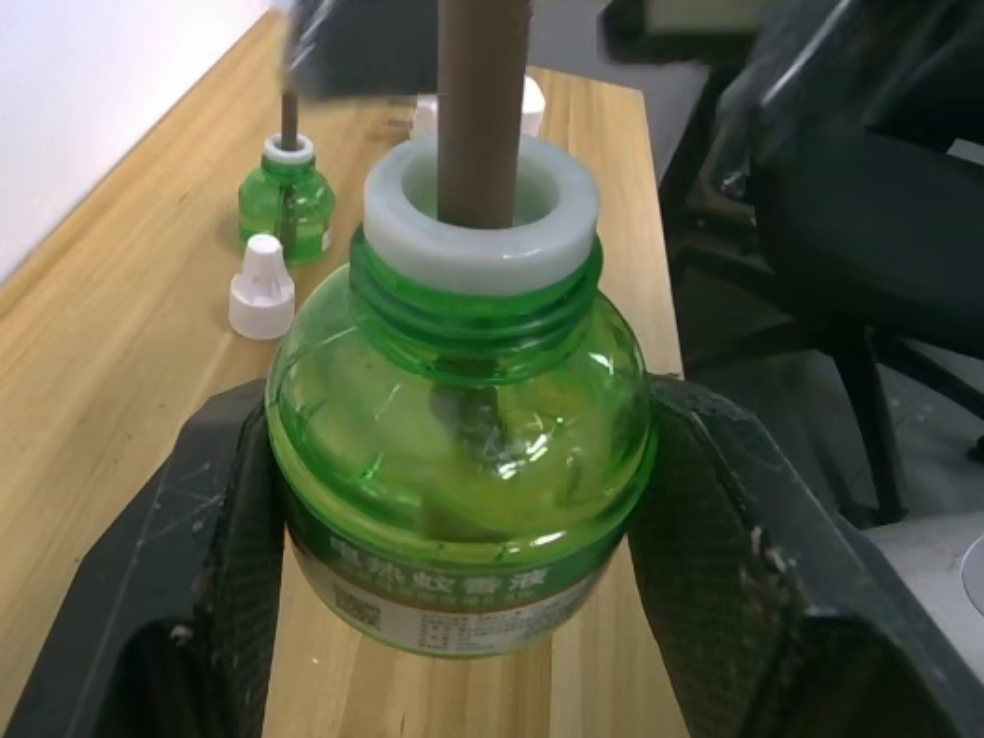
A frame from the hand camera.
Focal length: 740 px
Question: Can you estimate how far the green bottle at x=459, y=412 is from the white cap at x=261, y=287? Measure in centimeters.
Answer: 24cm

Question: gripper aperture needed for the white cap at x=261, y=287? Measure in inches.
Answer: 1in

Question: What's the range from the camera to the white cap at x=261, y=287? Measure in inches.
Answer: 12in

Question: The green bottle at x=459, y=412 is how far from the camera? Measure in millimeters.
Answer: 69mm

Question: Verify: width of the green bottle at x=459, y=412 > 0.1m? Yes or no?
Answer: No

